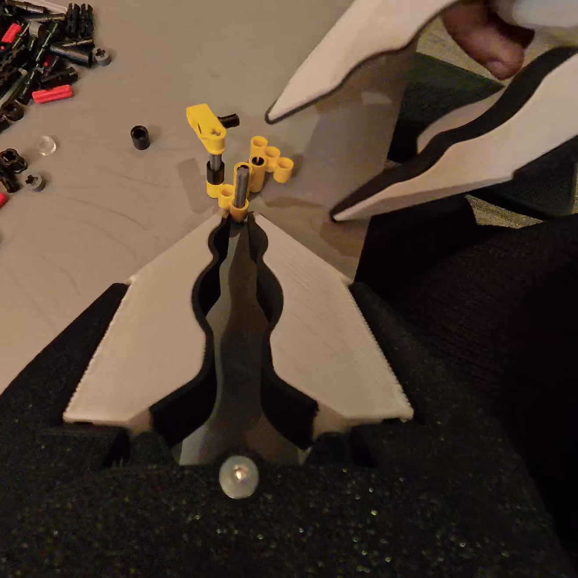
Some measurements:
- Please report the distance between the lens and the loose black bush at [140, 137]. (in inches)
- About 5.6 in from the camera.
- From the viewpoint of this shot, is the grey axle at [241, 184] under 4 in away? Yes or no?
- No.
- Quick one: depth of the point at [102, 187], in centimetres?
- 13.8 cm or so.
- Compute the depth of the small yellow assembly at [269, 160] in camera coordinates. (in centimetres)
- Roughly 14.7 cm.
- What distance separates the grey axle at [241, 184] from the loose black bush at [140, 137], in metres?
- Just about 0.053 m.
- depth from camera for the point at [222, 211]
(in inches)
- It's 5.6 in away.
